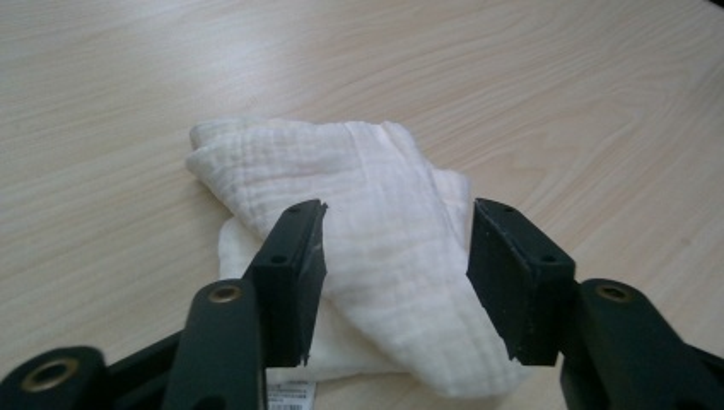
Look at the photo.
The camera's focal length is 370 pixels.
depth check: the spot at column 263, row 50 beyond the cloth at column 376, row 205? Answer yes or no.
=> yes
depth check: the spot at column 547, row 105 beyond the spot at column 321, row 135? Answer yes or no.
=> yes
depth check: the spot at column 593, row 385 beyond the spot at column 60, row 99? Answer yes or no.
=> no
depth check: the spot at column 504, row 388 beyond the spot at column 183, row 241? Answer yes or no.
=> no
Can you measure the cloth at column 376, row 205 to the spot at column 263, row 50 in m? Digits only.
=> 0.175
